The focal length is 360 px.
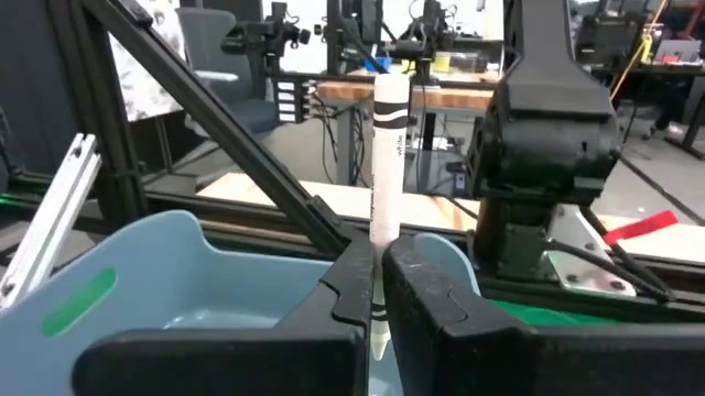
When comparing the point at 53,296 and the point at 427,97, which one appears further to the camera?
the point at 427,97

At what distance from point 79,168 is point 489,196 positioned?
333mm

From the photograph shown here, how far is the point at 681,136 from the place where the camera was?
10.749 ft

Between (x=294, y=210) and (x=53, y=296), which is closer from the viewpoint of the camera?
(x=53, y=296)

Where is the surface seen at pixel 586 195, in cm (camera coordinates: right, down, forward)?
(16.0, 0.0, 24.2)

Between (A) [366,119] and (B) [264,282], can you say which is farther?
(A) [366,119]

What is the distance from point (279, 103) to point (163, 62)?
1233mm

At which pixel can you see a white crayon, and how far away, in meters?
[386, 187], 0.096 meters

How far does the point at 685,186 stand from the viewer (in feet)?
8.268

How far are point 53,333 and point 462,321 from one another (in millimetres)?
194

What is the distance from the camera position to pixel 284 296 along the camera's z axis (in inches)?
9.79

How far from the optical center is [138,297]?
0.690ft

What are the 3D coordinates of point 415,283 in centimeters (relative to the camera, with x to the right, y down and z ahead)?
(1.4, 1.9, 7.5)

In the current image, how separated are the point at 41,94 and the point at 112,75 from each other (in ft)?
0.404

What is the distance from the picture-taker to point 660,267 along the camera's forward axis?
11.42 inches

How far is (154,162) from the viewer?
2.601m

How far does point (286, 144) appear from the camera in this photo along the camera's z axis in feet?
7.561

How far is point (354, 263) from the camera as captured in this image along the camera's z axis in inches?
3.34
